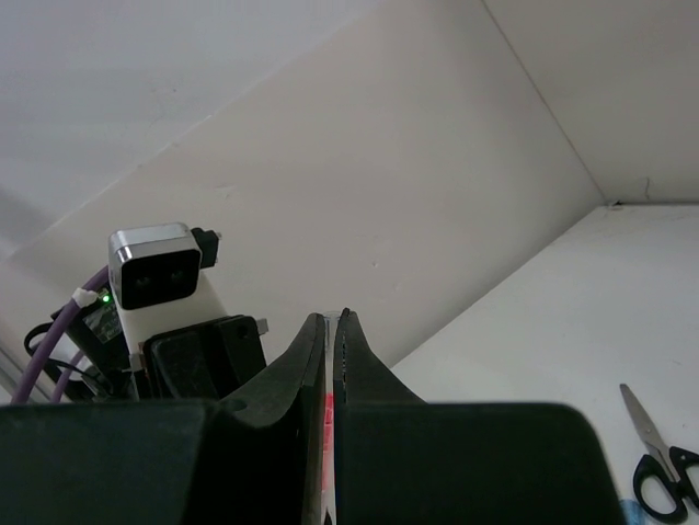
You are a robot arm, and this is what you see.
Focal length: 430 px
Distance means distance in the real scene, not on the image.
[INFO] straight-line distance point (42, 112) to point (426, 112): 66cm
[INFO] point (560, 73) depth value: 76cm
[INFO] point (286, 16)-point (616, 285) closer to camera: point (616, 285)
